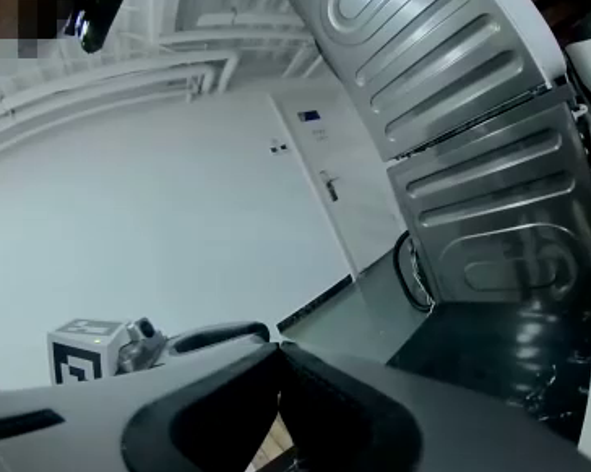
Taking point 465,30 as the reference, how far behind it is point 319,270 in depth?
1.94 m farther.
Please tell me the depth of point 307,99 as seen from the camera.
Roughly 2.54 m from the viewpoint.
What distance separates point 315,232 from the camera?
2.33 m from the camera.
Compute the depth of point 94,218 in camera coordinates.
Roughly 1.45 m from the viewpoint.
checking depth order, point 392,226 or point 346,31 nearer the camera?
point 346,31
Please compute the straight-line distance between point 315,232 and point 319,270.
Best guess: 0.36 m.
